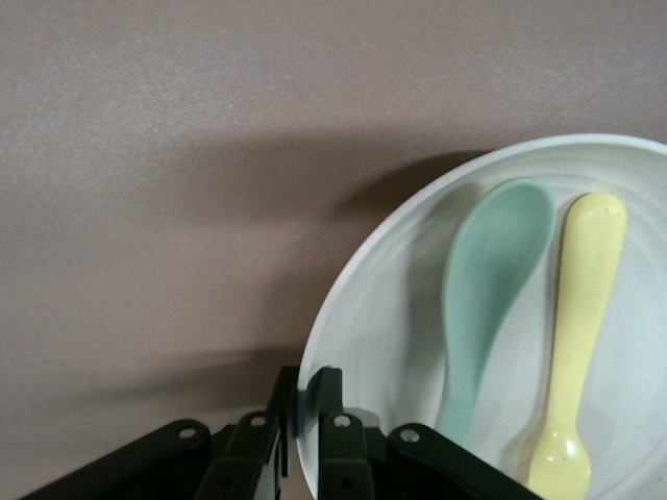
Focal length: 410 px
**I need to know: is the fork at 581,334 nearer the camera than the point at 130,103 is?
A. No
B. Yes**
A. No

